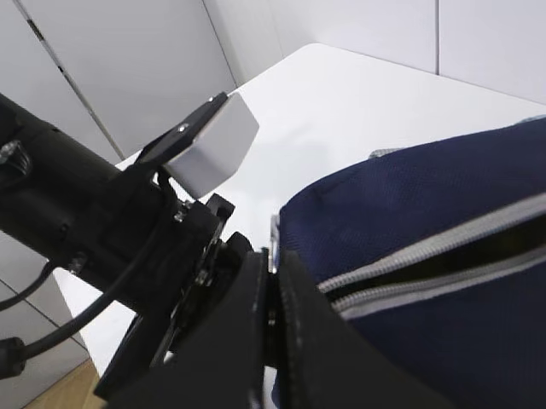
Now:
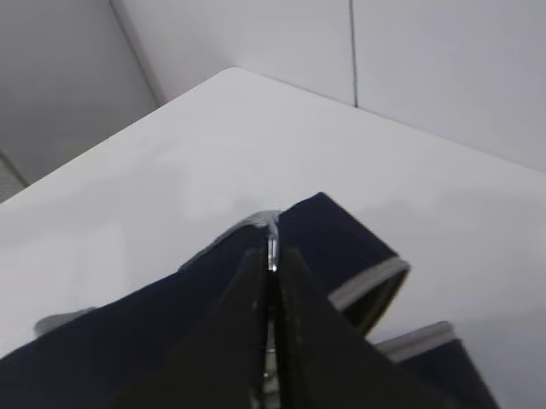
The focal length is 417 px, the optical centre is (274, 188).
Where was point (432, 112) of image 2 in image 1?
[519, 76]
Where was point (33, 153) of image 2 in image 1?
[131, 129]
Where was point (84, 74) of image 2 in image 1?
[174, 56]
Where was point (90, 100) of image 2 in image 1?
[178, 80]
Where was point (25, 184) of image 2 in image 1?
[122, 158]
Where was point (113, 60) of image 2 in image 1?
[199, 42]
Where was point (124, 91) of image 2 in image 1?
[208, 72]
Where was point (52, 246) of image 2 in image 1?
hidden
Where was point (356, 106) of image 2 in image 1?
[437, 73]
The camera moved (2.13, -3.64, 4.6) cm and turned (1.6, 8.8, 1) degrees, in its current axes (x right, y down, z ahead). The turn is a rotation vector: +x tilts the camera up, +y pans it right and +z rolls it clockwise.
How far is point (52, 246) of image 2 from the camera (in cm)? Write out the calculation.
In image 1: hidden, so can't triangulate
Estimated depth ~ 54.1 cm
